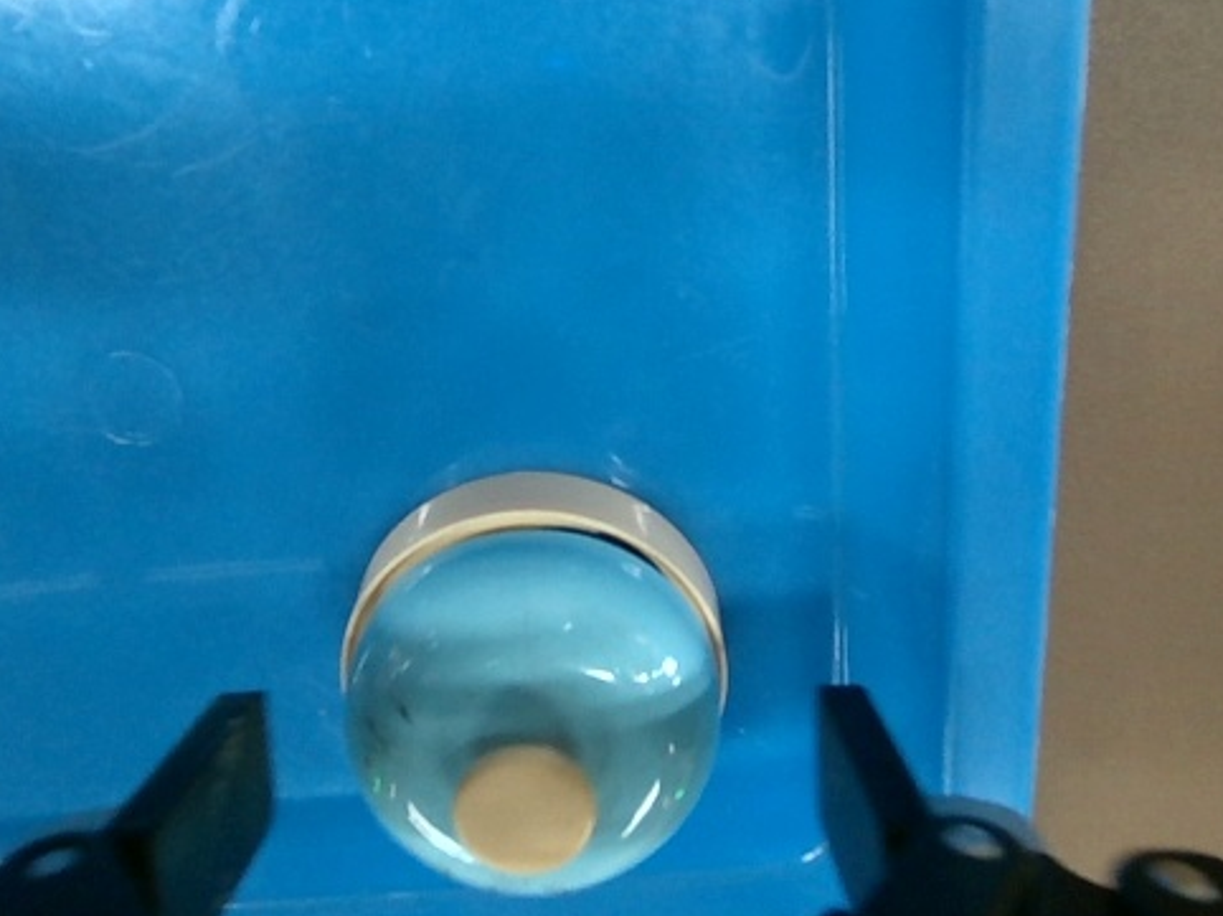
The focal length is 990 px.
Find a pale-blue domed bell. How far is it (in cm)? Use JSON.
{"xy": [536, 686], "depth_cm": 13.7}
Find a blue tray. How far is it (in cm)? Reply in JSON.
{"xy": [171, 249], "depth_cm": 15.1}
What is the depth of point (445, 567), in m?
0.148
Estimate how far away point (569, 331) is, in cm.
15.4
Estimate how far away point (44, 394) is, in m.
0.158
